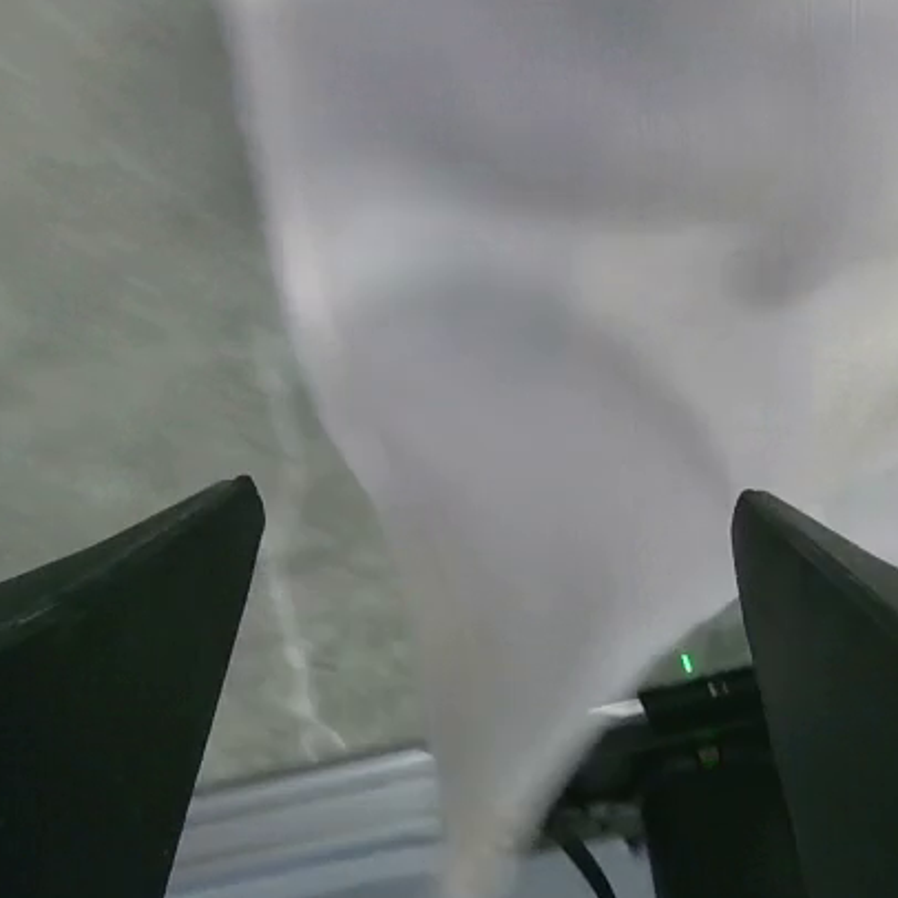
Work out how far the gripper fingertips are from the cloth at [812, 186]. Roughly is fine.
Roughly 10cm

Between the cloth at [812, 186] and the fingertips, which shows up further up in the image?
The cloth at [812, 186]

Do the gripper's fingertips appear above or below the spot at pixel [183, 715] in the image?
Above

